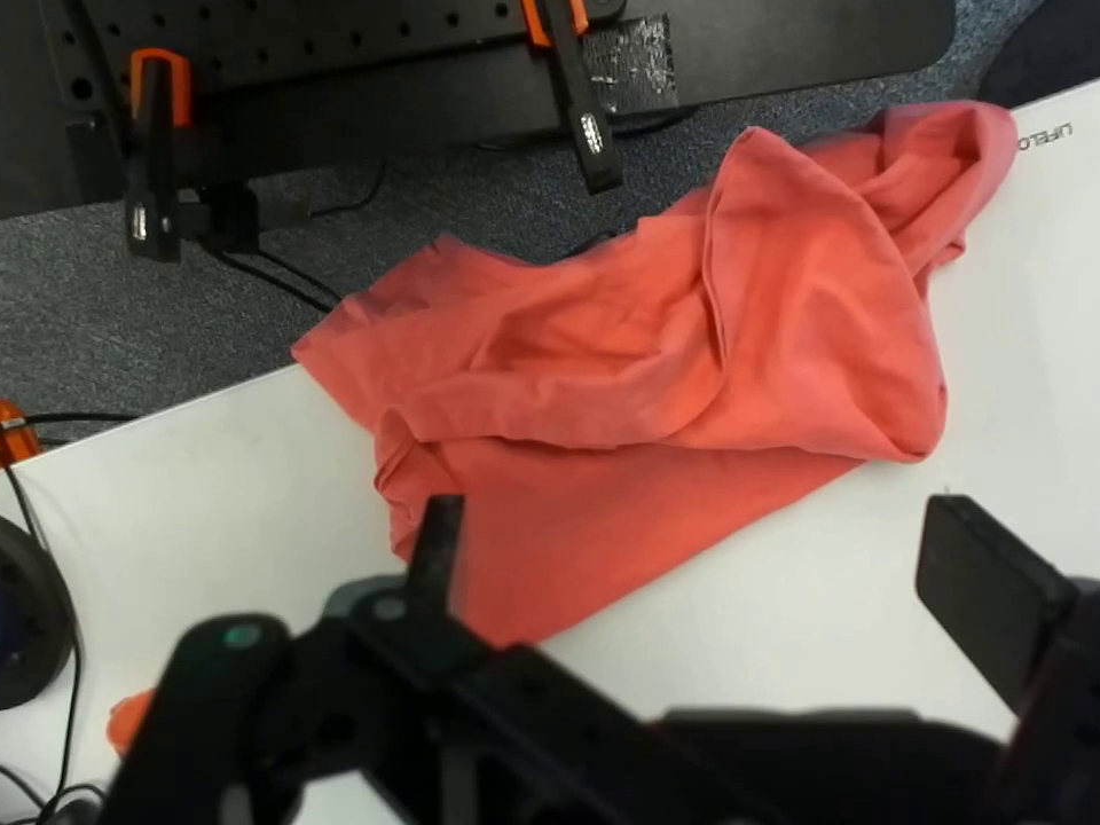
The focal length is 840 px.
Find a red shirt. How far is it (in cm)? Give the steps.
Pixel: (592, 368)
Opposite edges: (379, 493), (987, 202)
Size in pixels = sqrt((987 - 379)^2 + (493 - 202)^2) = 674 px
Actual size ≈ 38.3 cm
Depth = focal length * actual size / size in pixels = 840 * 38.3 / 674 = 47.7 cm
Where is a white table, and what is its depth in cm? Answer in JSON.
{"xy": [1062, 344], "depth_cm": 49.0}
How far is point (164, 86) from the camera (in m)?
0.437
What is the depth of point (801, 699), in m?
0.566
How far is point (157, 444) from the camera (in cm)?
58.2
